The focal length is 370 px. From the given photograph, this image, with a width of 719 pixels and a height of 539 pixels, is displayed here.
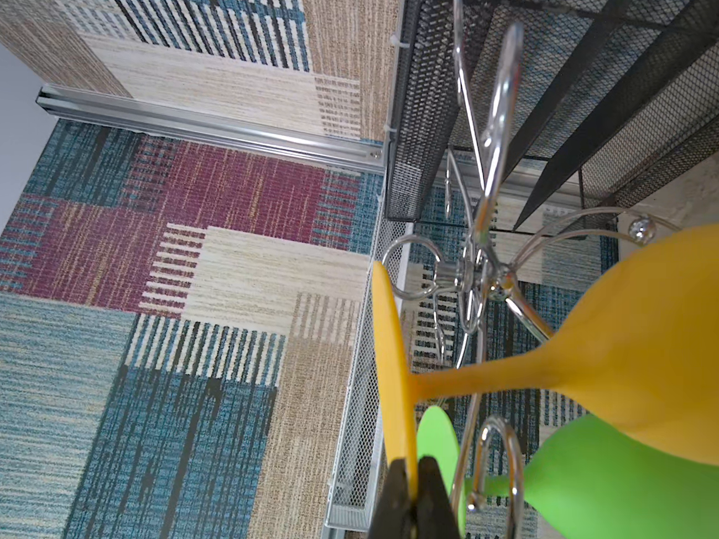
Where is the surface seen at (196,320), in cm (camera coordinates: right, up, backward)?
(-23.3, -6.9, -58.7)

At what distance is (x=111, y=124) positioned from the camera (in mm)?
672

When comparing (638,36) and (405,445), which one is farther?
(638,36)

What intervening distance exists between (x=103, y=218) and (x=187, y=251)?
5.26 inches

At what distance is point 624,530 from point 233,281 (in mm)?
547

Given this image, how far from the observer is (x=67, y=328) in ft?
1.912

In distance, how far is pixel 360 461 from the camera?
1.632ft

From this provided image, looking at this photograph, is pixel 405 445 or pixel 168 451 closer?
pixel 405 445

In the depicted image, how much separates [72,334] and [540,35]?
709 millimetres

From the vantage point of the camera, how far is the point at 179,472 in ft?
1.745

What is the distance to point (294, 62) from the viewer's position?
1.643ft

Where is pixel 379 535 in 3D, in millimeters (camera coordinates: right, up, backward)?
(4, -46, -69)

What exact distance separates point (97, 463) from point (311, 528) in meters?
0.287

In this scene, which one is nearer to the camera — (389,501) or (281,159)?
(389,501)

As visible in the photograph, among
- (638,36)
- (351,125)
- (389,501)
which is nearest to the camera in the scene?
(389,501)

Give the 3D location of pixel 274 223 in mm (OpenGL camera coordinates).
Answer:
(-133, 71, -632)

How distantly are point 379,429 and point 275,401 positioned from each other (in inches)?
6.21

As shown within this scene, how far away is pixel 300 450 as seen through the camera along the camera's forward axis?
0.538 meters

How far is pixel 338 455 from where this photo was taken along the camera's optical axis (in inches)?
19.73

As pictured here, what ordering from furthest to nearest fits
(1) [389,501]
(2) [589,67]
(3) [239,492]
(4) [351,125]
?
(4) [351,125] → (3) [239,492] → (2) [589,67] → (1) [389,501]

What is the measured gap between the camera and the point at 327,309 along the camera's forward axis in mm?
594

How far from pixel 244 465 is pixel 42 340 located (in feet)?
1.049

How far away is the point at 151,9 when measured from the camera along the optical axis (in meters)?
0.471
